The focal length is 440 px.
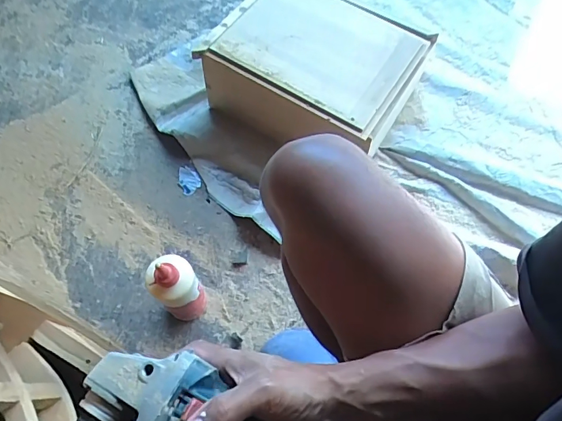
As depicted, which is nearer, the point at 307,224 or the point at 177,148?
the point at 307,224

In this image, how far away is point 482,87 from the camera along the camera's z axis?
96.9 centimetres

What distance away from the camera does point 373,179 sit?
0.397m

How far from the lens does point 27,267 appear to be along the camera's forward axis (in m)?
0.780

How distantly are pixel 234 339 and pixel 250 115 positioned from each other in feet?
1.437

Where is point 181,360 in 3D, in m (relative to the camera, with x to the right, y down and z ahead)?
(-0.077, 0.116, 0.341)

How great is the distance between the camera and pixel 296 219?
0.380 m

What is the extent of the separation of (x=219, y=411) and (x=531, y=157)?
835 mm

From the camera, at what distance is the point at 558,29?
104.3 centimetres

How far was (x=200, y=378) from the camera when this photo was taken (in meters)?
0.336

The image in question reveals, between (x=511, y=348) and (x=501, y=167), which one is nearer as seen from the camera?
(x=511, y=348)

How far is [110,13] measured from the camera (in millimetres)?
1077

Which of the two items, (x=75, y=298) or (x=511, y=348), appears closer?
(x=511, y=348)

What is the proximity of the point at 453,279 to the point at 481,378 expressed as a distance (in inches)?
3.35

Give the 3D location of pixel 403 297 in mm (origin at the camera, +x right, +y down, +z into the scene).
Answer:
(111, 79, 401)

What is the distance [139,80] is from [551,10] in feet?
3.228

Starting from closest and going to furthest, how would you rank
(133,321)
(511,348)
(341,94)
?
(511,348), (133,321), (341,94)

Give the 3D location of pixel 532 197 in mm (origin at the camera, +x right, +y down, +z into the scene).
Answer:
(479, -25, 844)

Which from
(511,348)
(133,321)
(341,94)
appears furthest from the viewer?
(341,94)

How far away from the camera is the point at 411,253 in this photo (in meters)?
0.397

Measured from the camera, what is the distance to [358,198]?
1.277 feet

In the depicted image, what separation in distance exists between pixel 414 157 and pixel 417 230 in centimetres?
51.5

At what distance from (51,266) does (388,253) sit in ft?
2.101
